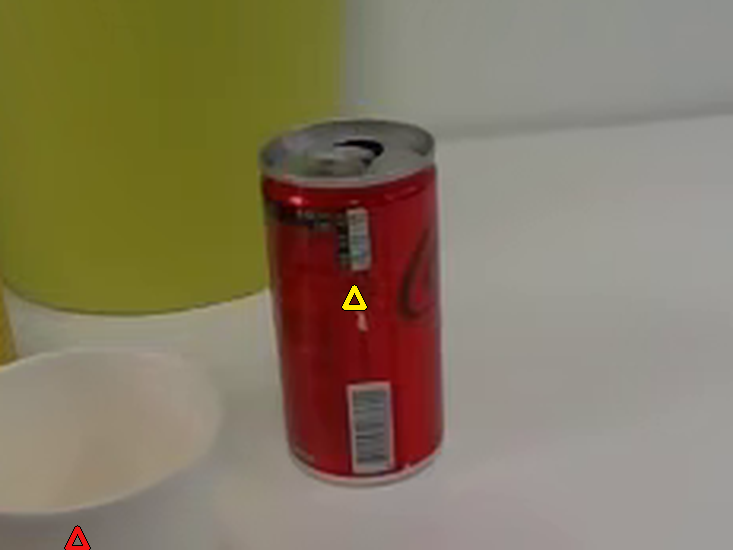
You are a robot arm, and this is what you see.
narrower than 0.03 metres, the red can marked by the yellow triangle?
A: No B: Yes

A

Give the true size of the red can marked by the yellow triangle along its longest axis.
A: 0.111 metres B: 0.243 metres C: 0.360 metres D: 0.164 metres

A

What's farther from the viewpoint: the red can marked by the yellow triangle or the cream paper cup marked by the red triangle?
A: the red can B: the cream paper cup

A

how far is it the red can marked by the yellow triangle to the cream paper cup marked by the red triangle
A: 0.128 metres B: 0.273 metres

A

